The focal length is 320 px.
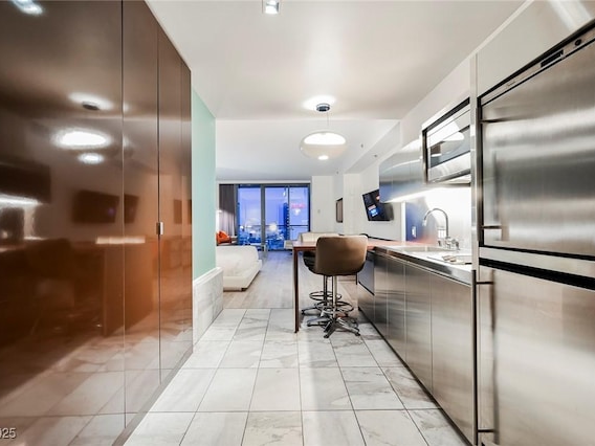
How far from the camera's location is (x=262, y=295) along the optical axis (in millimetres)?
5081

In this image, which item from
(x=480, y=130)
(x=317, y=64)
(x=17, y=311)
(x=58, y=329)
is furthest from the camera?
(x=317, y=64)

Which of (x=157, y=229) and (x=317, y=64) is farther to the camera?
(x=317, y=64)

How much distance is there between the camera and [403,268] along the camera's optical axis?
2.45 m

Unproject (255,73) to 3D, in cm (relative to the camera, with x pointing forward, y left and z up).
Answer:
(275, 37, 129)

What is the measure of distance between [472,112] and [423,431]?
5.50 ft

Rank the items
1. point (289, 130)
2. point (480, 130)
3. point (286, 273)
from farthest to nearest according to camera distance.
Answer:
point (286, 273), point (289, 130), point (480, 130)

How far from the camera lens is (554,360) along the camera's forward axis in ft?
3.54

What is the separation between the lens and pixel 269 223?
12421 millimetres

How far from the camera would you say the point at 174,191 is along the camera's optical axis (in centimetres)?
242

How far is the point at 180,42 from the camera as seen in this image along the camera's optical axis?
230 centimetres

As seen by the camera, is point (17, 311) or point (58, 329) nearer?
point (17, 311)

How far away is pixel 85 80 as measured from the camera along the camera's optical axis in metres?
1.30

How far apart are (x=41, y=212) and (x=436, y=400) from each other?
7.32ft

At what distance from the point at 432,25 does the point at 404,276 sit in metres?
1.73

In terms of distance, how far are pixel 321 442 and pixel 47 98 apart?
193 cm

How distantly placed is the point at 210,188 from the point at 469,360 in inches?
122

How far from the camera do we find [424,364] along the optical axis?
2093 millimetres

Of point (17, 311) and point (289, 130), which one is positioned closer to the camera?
point (17, 311)

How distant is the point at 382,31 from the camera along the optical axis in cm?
216

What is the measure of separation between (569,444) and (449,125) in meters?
1.85

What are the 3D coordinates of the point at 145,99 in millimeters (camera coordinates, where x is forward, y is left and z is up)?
(1904, 916, 739)

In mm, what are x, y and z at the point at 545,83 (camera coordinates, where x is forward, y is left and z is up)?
(1125, -860, 486)
